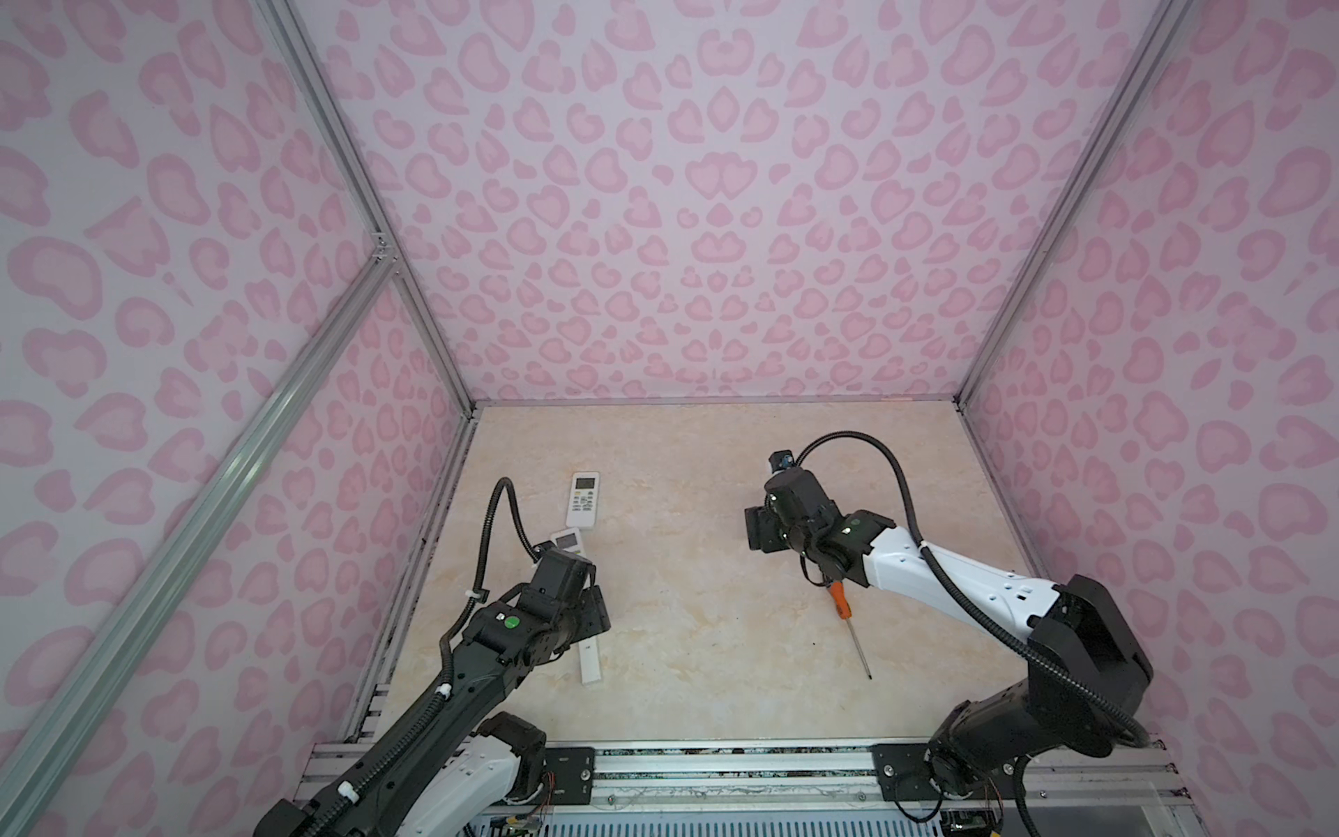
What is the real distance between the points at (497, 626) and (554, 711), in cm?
33.4
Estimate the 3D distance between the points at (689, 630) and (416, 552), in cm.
56.4
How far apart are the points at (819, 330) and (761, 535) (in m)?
0.547
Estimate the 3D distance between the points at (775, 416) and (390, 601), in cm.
86.3
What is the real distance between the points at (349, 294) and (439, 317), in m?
0.241
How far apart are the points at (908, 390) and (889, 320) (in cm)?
22.9
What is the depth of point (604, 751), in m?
0.778
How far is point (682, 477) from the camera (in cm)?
109.6
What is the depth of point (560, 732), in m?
0.803
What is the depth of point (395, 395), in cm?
99.5
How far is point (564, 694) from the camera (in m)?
0.822
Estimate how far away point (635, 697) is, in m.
0.822
